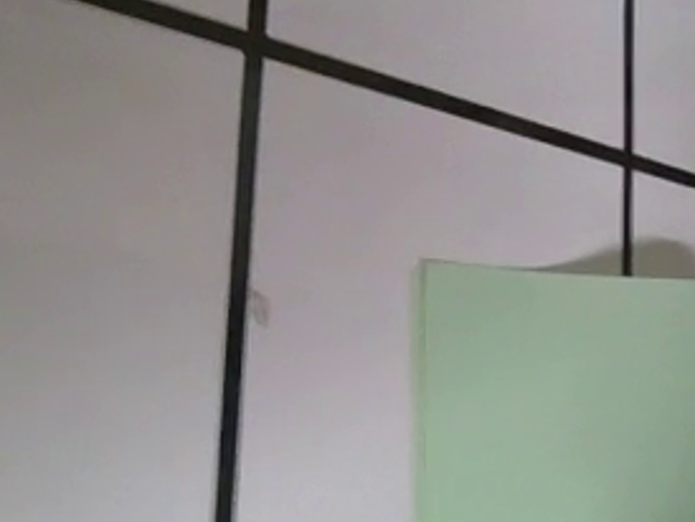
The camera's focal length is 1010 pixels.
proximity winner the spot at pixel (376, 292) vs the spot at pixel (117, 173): The spot at pixel (117, 173)
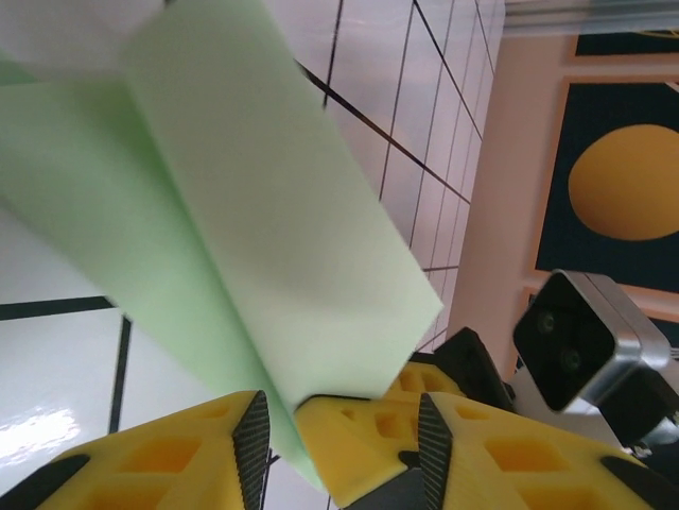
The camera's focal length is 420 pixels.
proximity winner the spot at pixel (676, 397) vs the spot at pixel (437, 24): The spot at pixel (676, 397)
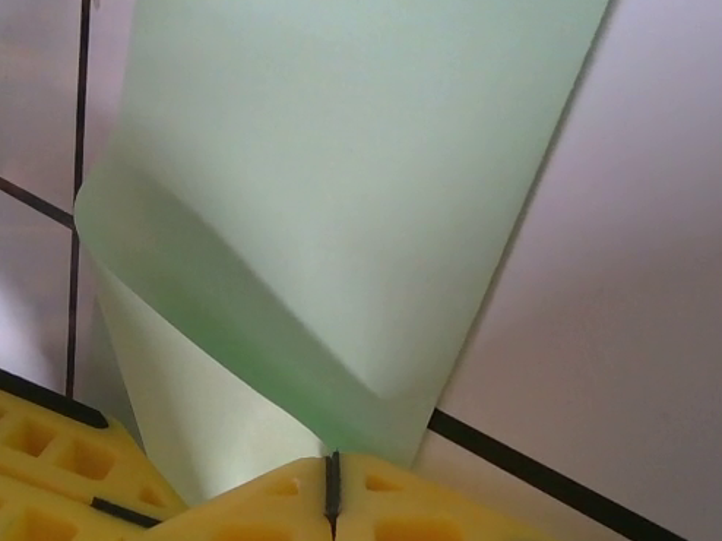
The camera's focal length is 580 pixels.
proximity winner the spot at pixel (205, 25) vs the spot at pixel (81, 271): The spot at pixel (205, 25)
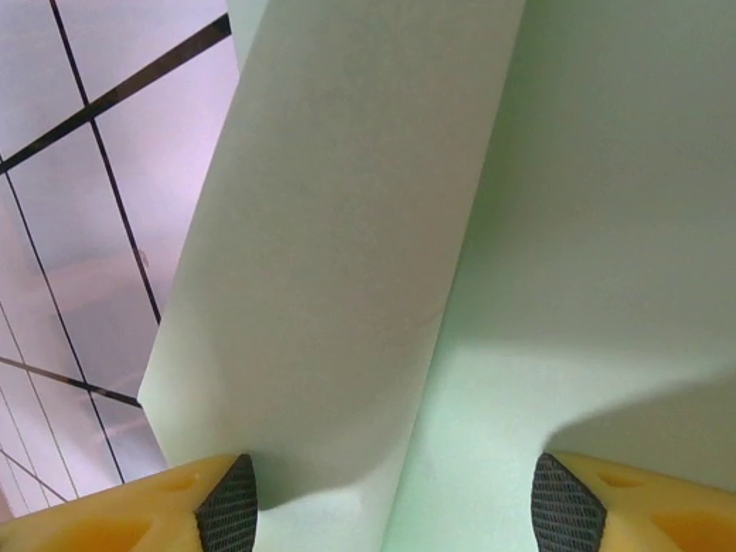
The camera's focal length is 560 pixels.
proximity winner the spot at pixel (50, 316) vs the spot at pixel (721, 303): The spot at pixel (721, 303)
